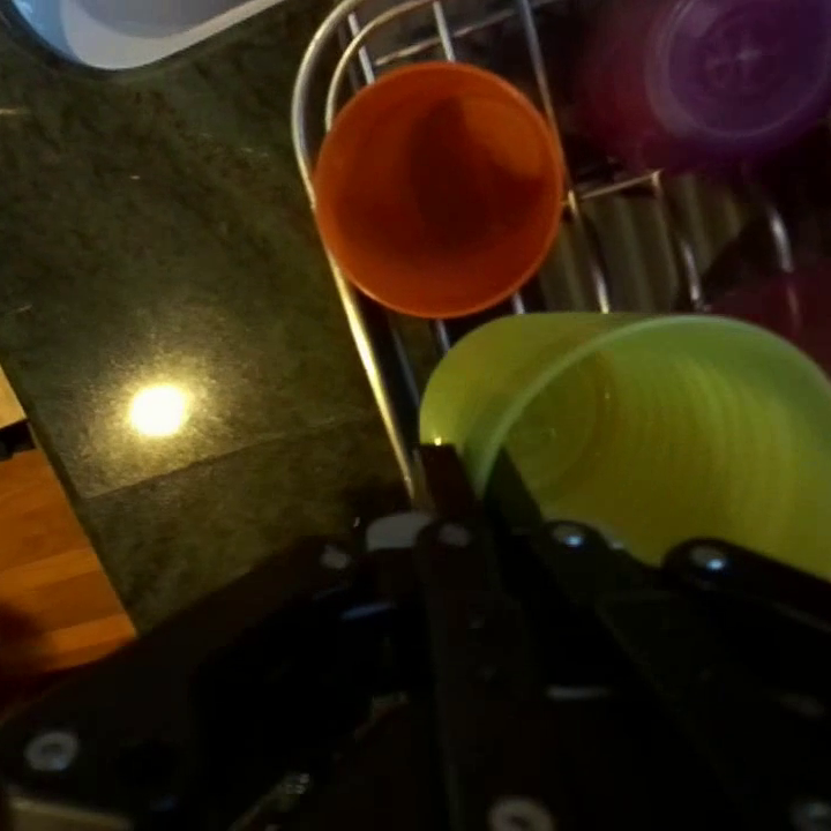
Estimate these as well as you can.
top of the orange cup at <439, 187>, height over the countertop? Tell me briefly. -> The top of the orange cup at <439, 187> is 13.5 centimeters above the countertop.
